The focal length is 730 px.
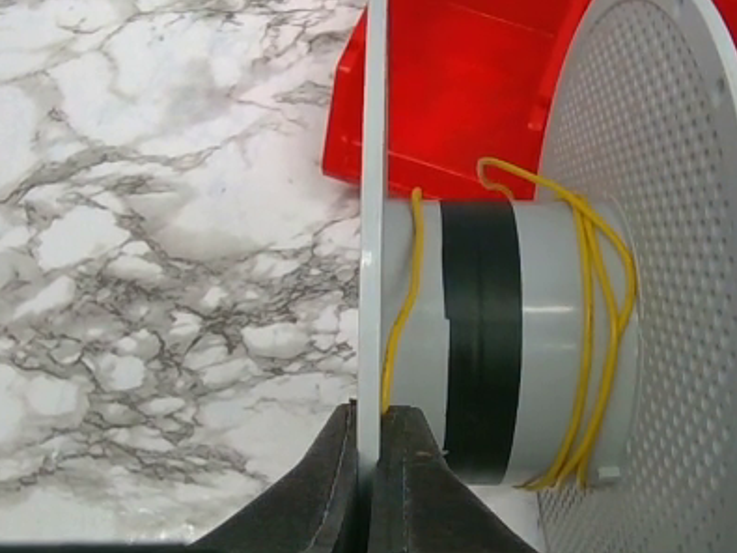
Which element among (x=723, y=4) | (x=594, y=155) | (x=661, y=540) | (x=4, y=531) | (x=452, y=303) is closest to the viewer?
(x=661, y=540)

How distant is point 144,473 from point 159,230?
153mm

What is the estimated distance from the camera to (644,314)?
16.0cm

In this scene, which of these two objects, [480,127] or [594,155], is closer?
[594,155]

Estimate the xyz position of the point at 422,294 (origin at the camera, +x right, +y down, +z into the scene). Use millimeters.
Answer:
(13, 4, 172)

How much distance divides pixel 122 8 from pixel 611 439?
50.1 centimetres

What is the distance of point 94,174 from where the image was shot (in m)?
0.496

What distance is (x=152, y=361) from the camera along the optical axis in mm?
445

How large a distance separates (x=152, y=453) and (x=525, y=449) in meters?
0.303

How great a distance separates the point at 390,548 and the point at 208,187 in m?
0.435

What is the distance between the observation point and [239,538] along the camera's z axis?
0.079 metres

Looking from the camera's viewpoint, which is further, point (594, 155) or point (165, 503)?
point (165, 503)

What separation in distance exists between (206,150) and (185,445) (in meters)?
0.196

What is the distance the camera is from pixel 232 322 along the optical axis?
0.452 meters

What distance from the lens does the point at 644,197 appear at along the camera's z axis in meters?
0.161

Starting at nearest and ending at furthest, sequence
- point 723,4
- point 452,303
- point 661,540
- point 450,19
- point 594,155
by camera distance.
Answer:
point 661,540, point 452,303, point 594,155, point 723,4, point 450,19

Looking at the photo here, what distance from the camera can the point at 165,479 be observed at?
16.46 inches

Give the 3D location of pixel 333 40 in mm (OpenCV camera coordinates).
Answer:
(-24, -165, 528)

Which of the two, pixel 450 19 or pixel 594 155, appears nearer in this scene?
pixel 594 155

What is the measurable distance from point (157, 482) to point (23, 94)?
28.8 cm

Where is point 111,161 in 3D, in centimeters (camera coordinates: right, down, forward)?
(-16.9, -7.5, 50.0)

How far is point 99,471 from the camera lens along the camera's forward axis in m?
0.422

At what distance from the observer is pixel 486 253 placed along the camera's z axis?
17.7 centimetres
